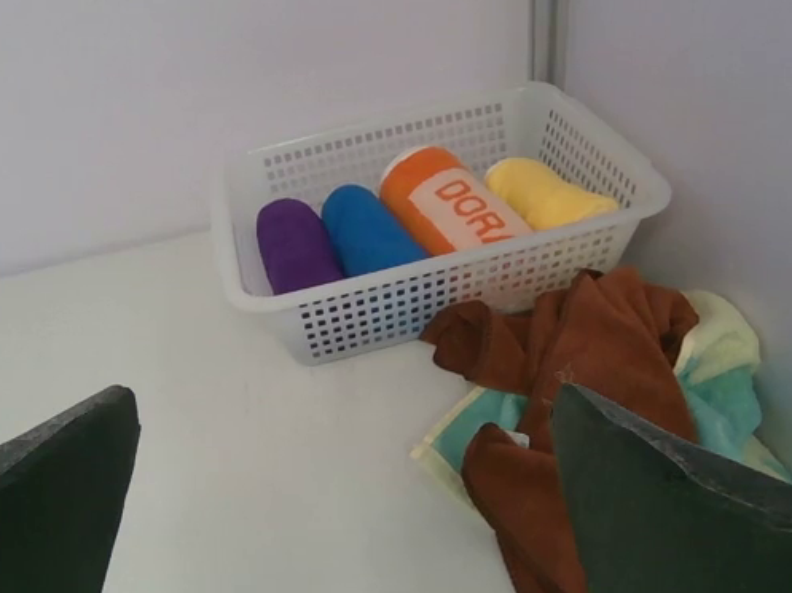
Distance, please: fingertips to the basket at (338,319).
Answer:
37.3 centimeters.
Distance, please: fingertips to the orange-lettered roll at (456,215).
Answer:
43.4 centimeters.
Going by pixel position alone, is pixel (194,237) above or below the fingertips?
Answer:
Above.
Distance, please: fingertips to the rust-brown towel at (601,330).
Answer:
36.8 centimeters.
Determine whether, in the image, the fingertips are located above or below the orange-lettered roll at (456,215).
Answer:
Below.
